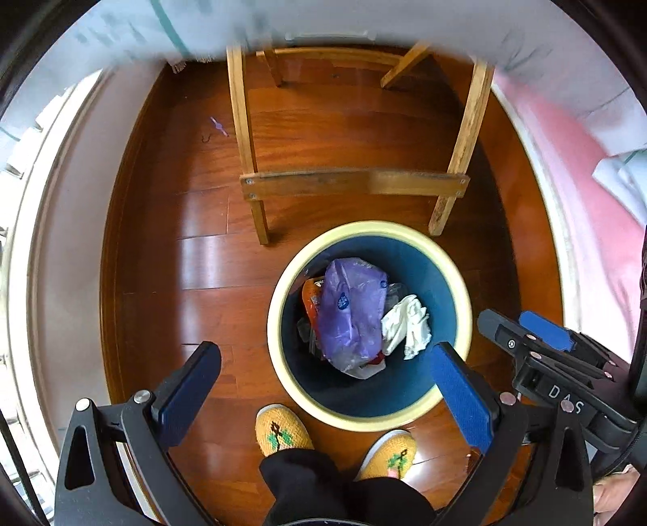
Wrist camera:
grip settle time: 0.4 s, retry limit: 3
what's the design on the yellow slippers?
green palm-tree-like motif
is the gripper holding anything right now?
No, the jaws are open and nothing is between them.
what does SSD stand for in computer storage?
solid-state drive
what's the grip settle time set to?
The grip settle time is 0.4 s.
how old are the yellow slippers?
can't tell from the photo
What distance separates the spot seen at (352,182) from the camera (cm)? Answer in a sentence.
The photo places the spot seen at (352,182) at a depth of 37.9 cm.
